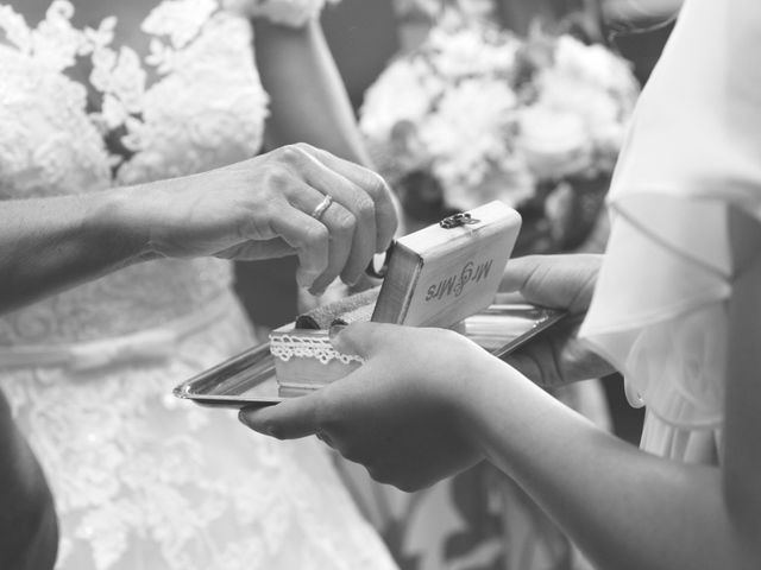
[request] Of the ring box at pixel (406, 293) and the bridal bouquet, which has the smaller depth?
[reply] ring box
